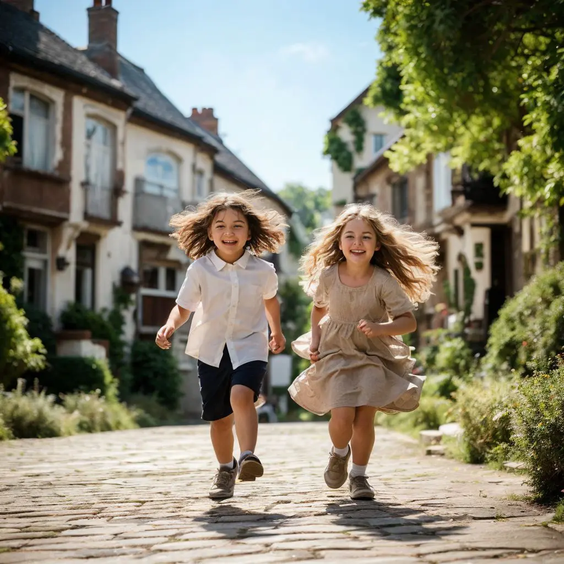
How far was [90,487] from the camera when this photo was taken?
6.46 m

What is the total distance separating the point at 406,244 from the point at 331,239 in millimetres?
507

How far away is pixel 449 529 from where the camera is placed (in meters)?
4.38

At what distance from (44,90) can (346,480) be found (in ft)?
52.8

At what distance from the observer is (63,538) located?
14.2 feet

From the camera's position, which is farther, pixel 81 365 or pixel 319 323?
pixel 81 365

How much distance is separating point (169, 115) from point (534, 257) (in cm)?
1334

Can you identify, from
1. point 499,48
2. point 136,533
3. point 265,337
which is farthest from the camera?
point 499,48

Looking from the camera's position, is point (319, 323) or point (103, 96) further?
point (103, 96)

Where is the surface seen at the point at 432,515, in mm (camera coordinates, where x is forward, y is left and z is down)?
(4855, -802, 1249)

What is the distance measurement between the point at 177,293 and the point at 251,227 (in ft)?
72.7

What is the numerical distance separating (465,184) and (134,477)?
619 inches

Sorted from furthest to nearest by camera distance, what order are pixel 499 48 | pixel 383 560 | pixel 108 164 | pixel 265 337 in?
pixel 108 164, pixel 499 48, pixel 265 337, pixel 383 560

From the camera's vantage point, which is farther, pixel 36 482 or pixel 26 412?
pixel 26 412

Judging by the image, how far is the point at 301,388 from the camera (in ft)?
19.4

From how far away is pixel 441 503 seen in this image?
540 cm

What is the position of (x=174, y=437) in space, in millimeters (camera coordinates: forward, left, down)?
(13188, 1554, 2257)

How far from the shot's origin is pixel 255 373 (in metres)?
5.67

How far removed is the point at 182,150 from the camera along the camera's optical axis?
27578 millimetres

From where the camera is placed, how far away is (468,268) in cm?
2252

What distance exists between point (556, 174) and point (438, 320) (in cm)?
1451

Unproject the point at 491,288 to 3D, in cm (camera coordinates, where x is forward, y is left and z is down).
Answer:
(2162, -497, 16)

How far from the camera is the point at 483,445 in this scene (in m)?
8.14
